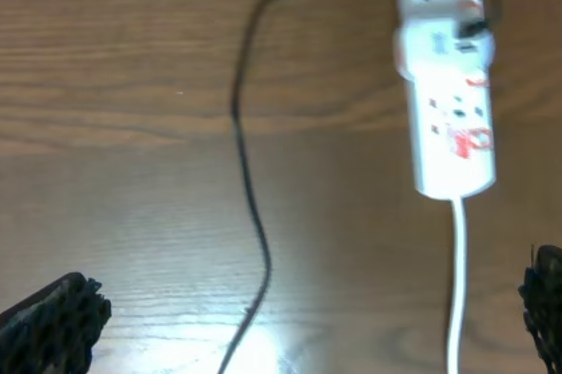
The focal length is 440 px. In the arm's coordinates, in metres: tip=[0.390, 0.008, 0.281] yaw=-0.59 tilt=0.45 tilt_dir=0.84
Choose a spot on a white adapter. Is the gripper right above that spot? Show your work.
White adapter: pixel (443, 60)
Going straight down, the gripper lands at: (276, 184)
Error right in the picture ≈ 0.127 m
Error up in the picture ≈ 0.100 m
Picture right, in the arm's axes = (cos(yaw), sin(yaw)) = (cos(-0.59), sin(-0.59)) = (0.831, -0.556)
Picture up, in the arm's axes = (-sin(yaw), cos(yaw)) = (0.556, 0.831)
Move = error right × picture right + error up × picture up = 0.127 × (0.831, -0.556) + 0.100 × (0.556, 0.831) = (0.161, 0.012) m
Target = tip + move = (0.390, 0.008) + (0.161, 0.012) = (0.551, 0.020) m
Distance to move = √(0.161² + 0.012²) = 0.161 m
Lined up (within 0.02 m)? 0.161 ≥ 0.02, so no
